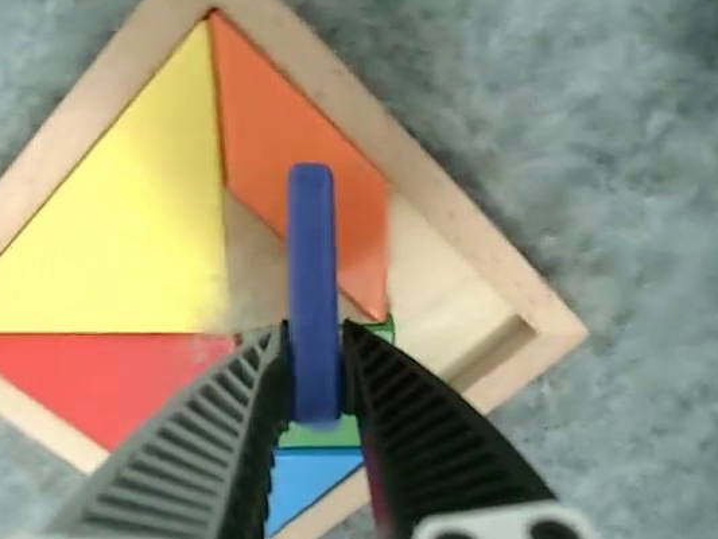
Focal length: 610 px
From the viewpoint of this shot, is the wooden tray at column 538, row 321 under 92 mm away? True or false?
false
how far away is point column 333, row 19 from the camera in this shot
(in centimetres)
12.0
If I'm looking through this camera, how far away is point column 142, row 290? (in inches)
5.3
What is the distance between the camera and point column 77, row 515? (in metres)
0.080
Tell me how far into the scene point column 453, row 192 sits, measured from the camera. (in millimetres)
132
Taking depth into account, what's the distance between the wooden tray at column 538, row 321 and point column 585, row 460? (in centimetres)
4.9
